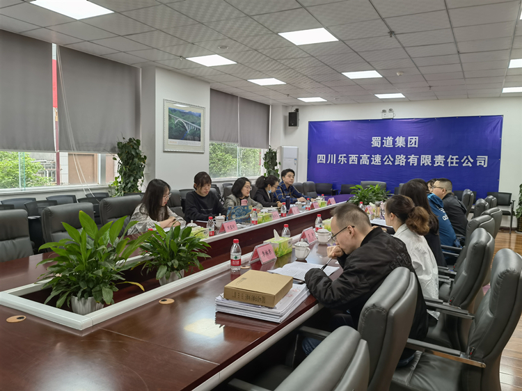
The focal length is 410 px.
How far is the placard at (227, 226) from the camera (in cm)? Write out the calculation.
Opposite edges: (218, 232), (237, 228)
Real size ≈ 17.5 cm
Size in the image = sqrt((237 - 218)^2 + (232 - 228)^2) = 19 px
Distance = focal length * real size / size in the image = 410 * 17.5 / 19 = 377.6 cm
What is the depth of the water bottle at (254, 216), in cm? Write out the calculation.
Opposite edges: (254, 207), (254, 224)
Real size ≈ 16.4 cm
Size in the image = 224 - 207 = 17 px
Distance = focal length * real size / size in the image = 410 * 16.4 / 17 = 395.5 cm
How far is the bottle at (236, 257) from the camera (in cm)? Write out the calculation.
Opposite edges: (235, 238), (235, 272)
Real size ≈ 19.5 cm
Size in the image = 272 - 238 = 34 px
Distance = focal length * real size / size in the image = 410 * 19.5 / 34 = 235.1 cm
